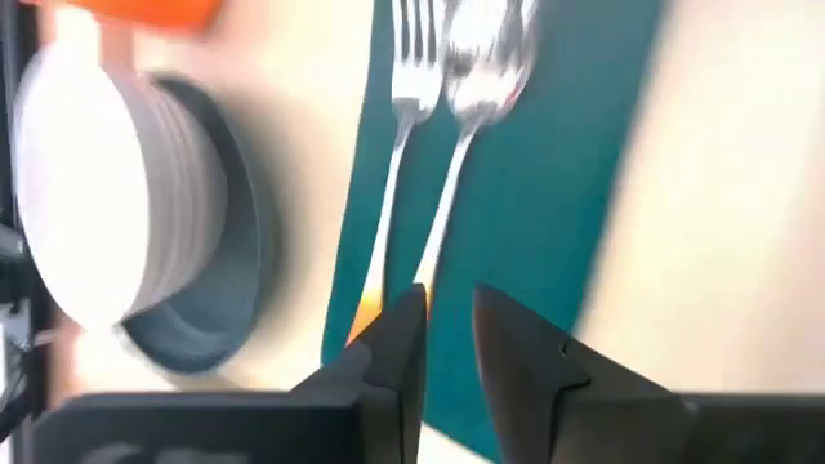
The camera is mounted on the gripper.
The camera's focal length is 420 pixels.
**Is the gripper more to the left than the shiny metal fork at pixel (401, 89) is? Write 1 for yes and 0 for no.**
0

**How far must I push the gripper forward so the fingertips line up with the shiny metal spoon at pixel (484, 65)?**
0.099 m

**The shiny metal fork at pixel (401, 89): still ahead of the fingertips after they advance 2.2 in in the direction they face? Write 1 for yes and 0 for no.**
1

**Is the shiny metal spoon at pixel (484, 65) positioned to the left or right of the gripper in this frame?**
right

